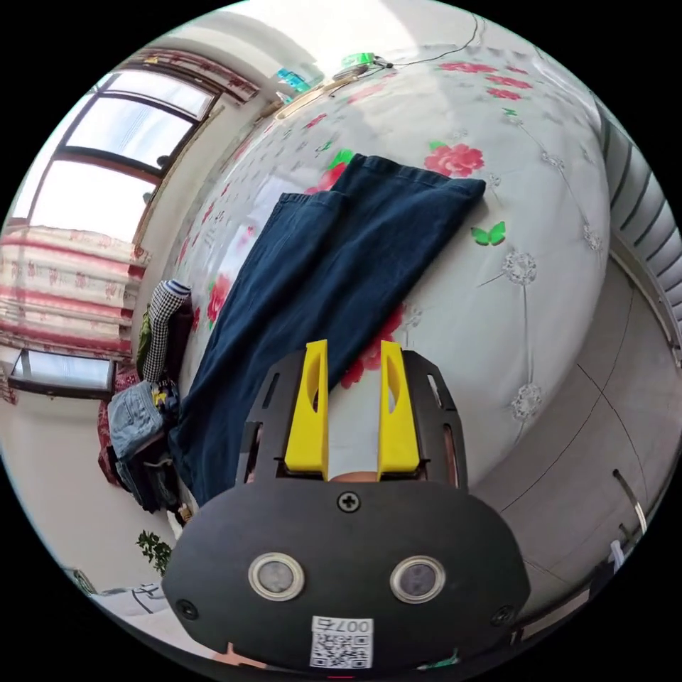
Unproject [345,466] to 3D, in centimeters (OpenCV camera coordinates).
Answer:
(0.4, 13.8, 20.9)

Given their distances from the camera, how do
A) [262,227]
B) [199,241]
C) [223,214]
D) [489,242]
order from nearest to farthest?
1. [489,242]
2. [262,227]
3. [223,214]
4. [199,241]

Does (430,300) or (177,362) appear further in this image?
(177,362)

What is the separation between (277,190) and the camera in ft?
1.392

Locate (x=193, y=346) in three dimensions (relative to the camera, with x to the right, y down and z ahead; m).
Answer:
(-0.549, -0.004, 0.618)

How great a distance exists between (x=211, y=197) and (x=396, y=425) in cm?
169.2

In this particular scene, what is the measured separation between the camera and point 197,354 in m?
0.584

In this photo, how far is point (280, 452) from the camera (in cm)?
6.3

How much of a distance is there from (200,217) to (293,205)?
4.260 ft

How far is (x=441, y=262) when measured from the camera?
0.170m

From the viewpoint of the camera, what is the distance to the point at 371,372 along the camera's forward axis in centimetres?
20.7

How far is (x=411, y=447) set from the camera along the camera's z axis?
0.063 metres

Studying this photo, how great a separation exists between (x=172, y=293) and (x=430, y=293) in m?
0.818

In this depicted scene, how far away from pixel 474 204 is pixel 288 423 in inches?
9.75

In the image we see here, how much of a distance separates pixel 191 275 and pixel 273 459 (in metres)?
1.117

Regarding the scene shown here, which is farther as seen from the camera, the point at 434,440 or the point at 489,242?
the point at 489,242

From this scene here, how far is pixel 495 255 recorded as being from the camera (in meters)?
0.136

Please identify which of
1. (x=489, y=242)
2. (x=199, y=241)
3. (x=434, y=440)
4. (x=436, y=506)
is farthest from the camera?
(x=199, y=241)

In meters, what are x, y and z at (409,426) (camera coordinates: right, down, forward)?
(0.025, 0.030, 0.070)

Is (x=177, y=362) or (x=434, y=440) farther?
(x=177, y=362)

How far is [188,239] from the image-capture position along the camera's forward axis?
1100 millimetres

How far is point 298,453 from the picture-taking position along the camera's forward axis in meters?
0.063
